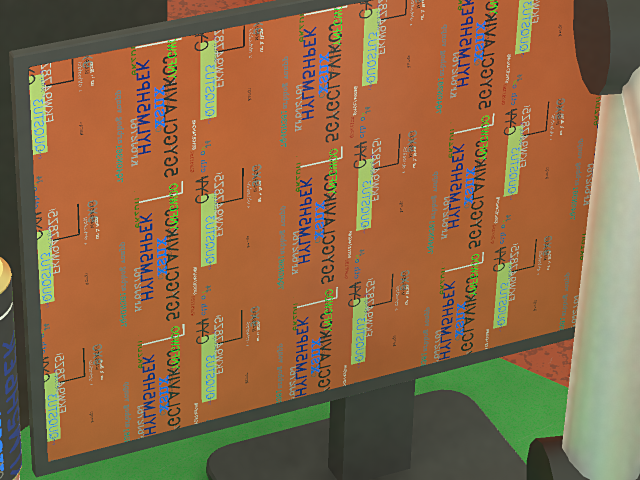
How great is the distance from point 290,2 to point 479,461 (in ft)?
1.45

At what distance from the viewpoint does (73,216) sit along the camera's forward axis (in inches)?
58.63

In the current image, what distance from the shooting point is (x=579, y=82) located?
1607mm

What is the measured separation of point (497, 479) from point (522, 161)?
25.7 cm

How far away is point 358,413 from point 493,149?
0.22 m

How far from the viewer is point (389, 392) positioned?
1.70 meters

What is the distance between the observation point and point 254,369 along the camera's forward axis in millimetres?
1620

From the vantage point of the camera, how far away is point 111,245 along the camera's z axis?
151.4cm

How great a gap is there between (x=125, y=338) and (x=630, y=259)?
352 mm

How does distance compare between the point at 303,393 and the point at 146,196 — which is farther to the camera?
the point at 303,393

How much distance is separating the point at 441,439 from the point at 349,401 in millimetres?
120

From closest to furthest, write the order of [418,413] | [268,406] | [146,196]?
[146,196] → [268,406] → [418,413]

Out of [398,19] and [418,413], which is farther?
[418,413]

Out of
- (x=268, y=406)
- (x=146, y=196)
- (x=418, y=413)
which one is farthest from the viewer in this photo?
(x=418, y=413)

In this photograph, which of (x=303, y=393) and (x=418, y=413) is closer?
(x=303, y=393)

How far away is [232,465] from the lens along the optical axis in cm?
174.7

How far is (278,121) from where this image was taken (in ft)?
4.98

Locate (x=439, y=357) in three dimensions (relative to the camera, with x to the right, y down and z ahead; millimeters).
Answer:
(85, 83, 1687)

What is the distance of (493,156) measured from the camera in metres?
1.61

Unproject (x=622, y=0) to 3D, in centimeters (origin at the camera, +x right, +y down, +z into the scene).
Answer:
(16.5, -13.1, 130.2)

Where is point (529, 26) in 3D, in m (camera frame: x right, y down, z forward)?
(0.137, -0.140, 1.563)

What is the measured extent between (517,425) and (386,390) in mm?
157

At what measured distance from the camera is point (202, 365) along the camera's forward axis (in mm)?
1598
